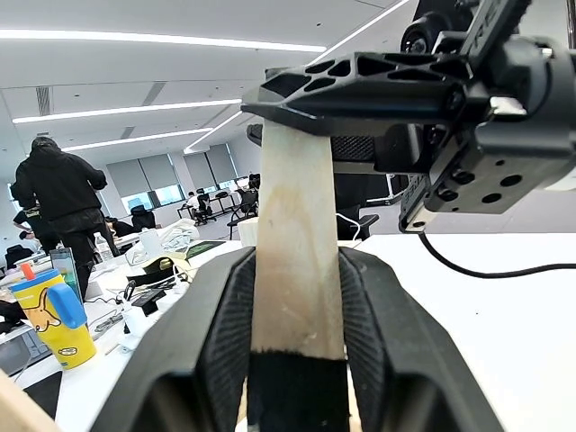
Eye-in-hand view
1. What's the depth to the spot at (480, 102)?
0.087m or so.
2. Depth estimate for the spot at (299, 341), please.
It's roughly 0.085m from the lens.
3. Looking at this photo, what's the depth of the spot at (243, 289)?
Depth: 0.081m.
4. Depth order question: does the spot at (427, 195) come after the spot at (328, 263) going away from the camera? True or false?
true
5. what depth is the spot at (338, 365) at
Around 0.083m.
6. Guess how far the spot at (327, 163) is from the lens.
Around 0.102m.
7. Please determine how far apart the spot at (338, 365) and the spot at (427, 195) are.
Roughly 0.077m.
